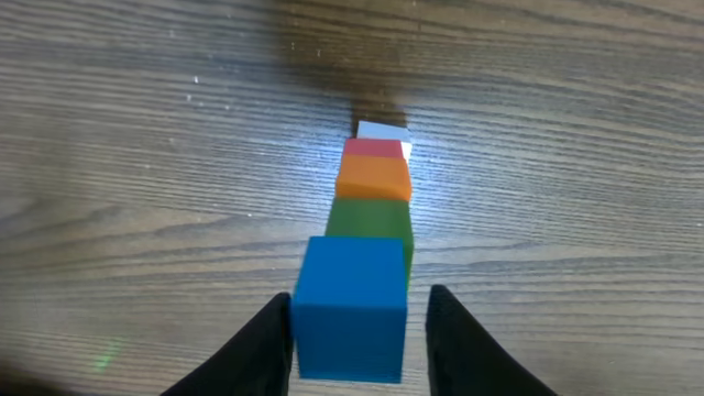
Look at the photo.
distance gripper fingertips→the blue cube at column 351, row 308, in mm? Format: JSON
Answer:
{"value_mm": 21}
